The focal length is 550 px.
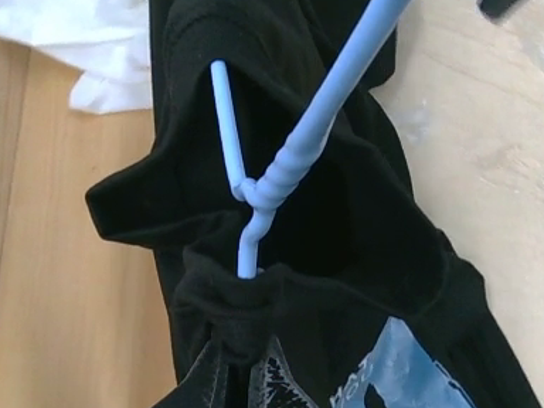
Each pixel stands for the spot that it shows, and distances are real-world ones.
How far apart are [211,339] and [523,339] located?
0.305 metres

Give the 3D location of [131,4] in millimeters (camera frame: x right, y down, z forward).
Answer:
(-111, -155, 448)

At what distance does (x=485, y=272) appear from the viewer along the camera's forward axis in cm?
38.1

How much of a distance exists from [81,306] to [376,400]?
0.242 m

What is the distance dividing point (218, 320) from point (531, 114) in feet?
1.166

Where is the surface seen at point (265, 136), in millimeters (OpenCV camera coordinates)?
(-2, -19, 165)

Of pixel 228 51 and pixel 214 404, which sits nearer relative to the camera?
pixel 214 404

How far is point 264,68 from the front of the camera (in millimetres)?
156

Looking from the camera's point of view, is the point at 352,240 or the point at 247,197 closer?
the point at 247,197

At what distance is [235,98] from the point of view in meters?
0.152

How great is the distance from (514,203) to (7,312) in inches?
15.82

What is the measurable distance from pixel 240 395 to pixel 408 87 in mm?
362

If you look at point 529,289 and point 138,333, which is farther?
point 138,333

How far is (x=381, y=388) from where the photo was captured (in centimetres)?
32.9

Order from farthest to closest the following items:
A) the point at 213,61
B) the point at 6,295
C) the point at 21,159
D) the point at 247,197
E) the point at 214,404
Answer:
the point at 21,159, the point at 6,295, the point at 213,61, the point at 247,197, the point at 214,404

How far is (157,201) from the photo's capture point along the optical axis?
18.7 centimetres

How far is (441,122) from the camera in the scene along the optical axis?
416 millimetres

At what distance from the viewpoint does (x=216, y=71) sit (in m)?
0.146

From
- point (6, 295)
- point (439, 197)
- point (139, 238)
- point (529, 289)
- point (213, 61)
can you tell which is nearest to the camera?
point (213, 61)

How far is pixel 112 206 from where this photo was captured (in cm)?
19.2

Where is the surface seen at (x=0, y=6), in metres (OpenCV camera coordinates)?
(-0.213, -0.154, 0.446)

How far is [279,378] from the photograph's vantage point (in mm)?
106

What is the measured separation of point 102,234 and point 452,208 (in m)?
0.276
